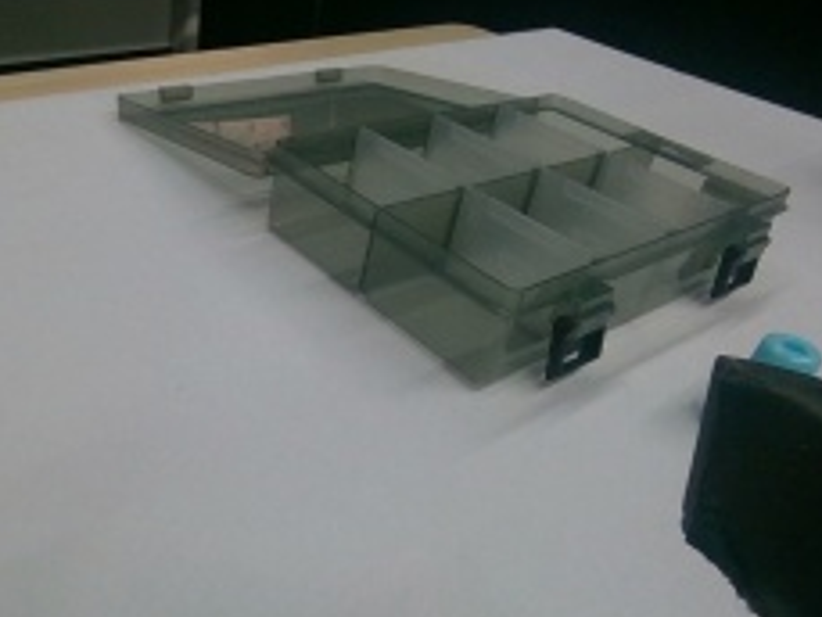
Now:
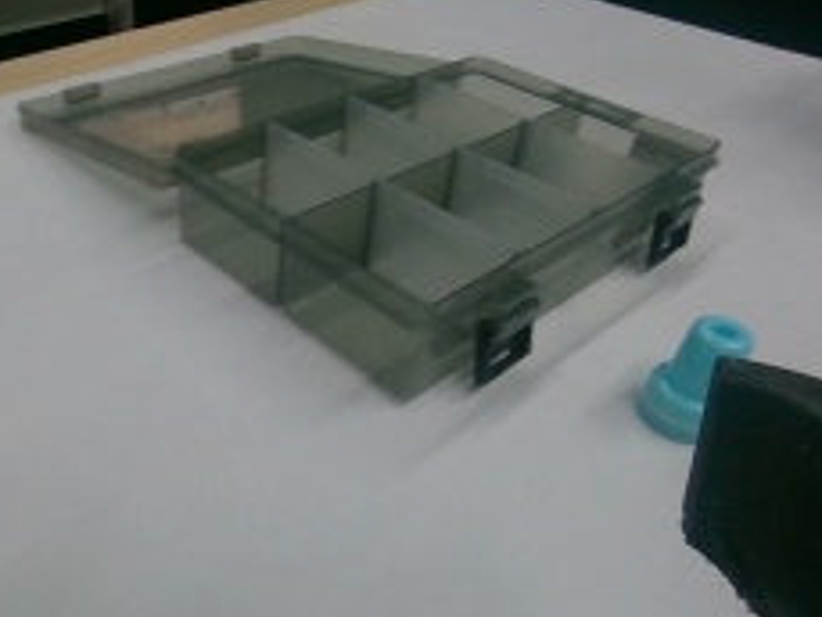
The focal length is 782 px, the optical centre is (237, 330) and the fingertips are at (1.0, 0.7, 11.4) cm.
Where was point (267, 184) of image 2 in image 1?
[355, 185]
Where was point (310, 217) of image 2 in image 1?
[403, 208]
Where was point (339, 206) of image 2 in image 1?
[429, 203]
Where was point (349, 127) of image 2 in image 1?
[433, 143]
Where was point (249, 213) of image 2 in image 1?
[342, 202]
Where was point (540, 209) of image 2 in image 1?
[615, 228]
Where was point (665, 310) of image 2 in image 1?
[728, 338]
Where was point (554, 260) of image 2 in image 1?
[631, 270]
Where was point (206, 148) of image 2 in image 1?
[301, 145]
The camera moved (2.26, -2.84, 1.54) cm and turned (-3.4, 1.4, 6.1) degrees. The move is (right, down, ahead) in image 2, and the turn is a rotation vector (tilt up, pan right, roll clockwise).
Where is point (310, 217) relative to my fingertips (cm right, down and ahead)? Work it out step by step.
Match in image 1: (403, 208)
Lens distortion: small
Without the rotation = (403, 208) rotated by (3.4, -1.4, -6.1) degrees = (369, 145)
Parallax in y = 145 - 217 = -72 px
Pixels from centre = 145 - 330 = -185 px
Depth = (focal length × move down - pixels from centre × move ahead) / parallax = (782 × (-2.84) - (-185) × 1.54) / (-72) = (-2220.88 - (-284.9)) / (-72) = -1935.98 / (-72) = 26.9 cm
Right of the camera = (x - centre x) × depth / focal length = (310 - 237) × 26.9 / 782 = 2.5 cm
Down from the camera = (y - centre y) × depth / focal length = (217 - 330) × 26.9 / 782 = -3.9 cm
From the fingertips = (right, down, depth) - fingertips = (2.5, -3.9, 26.9) - (1.0, 0.7, 11.4) = (1.5, -4.6, 15.5) cm
Would closing now pinch that exact spot? no
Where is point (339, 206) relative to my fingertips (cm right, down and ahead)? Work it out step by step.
Match in image 1: (429, 203)
Lens distortion: small
Without the rotation = (429, 203) rotated by (3.4, -1.4, -6.1) degrees = (394, 137)
Parallax in y = 137 - 206 = -69 px
Pixels from centre = 137 - 330 = -193 px
Depth = (focal length × move down - pixels from centre × move ahead) / parallax = (782 × (-2.84) - (-193) × 1.54) / (-69) = (-2220.88 - (-297.22)) / (-69) = -1923.66 / (-69) = 27.9 cm
Right of the camera = (x - centre x) × depth / focal length = (339 - 237) × 27.9 / 782 = 3.6 cm
Down from the camera = (y - centre y) × depth / focal length = (206 - 330) × 27.9 / 782 = -4.4 cm
From the fingertips = (right, down, depth) - fingertips = (3.6, -4.4, 27.9) - (1.0, 0.7, 11.4) = (2.6, -5.1, 16.5) cm
Would closing now pinch that exact spot? no
